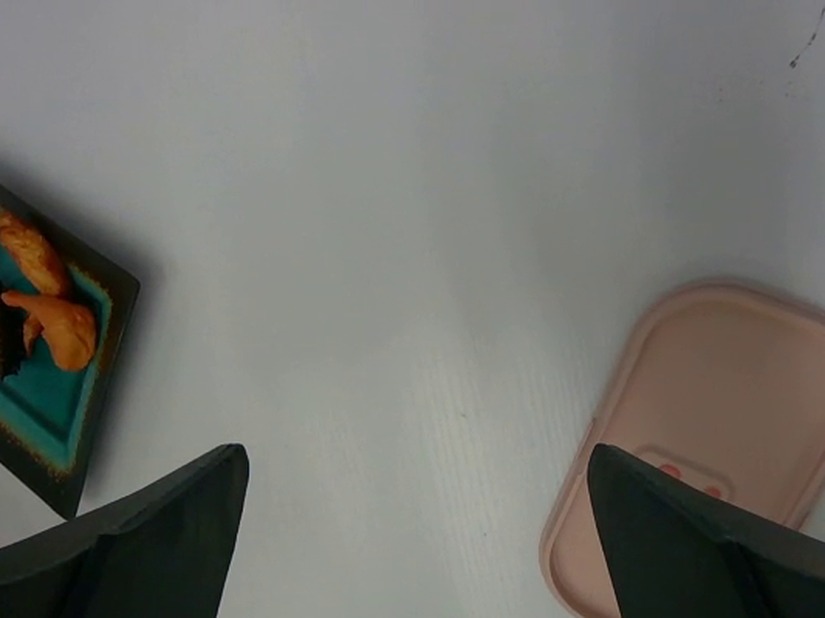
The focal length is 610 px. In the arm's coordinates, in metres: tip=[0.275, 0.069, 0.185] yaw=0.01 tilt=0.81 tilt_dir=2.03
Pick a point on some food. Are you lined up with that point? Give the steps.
Food: pixel (22, 240)
Where the gripper would land if it went straight down: (563, 364)
Error right in the image ~ -0.346 m
Error up in the image ~ 0.071 m
Image right, in the arm's axes = (cos(yaw), sin(yaw)) = (cos(0.01), sin(0.01)) = (1.000, 0.010)
Image up, in the arm's axes = (-sin(yaw), cos(yaw)) = (-0.010, 1.000)
Move = error right * image right + error up * image up = -0.346 * (1.000, 0.010) + 0.071 * (-0.010, 1.000) = (-0.347, 0.068) m
Target = tip + move = (0.275, 0.069) + (-0.347, 0.068) = (-0.072, 0.137) m
Length of the move = sqrt((-0.347)**2 + 0.068**2) = 0.354 m
Lined up (within 0.02 m)? 0.354 >= 0.02, so no
